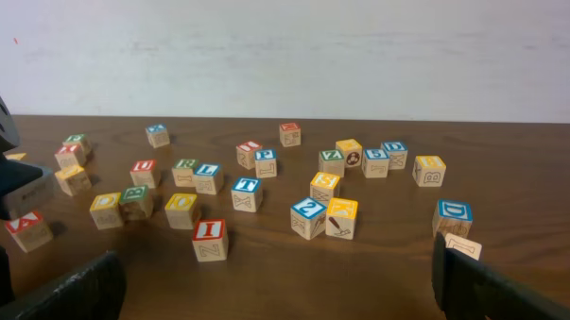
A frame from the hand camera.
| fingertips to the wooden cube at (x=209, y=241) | 218 millimeters |
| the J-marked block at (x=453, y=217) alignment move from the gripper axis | right by 182 millimeters, down by 107 millimeters |
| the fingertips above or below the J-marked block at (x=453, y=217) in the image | below |
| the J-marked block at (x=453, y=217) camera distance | 317 millimeters |
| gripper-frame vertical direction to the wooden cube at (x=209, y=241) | down |
